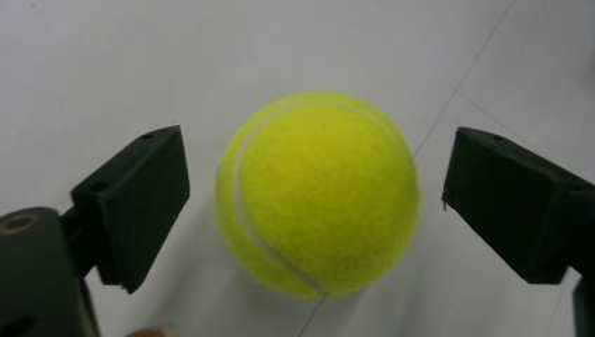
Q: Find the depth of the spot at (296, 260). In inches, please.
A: 3.0
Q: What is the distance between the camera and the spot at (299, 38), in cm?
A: 16.1
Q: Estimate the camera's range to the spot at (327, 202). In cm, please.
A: 7.2
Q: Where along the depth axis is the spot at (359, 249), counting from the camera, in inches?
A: 2.9
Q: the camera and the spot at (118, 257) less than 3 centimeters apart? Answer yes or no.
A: No.
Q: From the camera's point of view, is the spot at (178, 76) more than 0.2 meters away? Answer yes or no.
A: No.
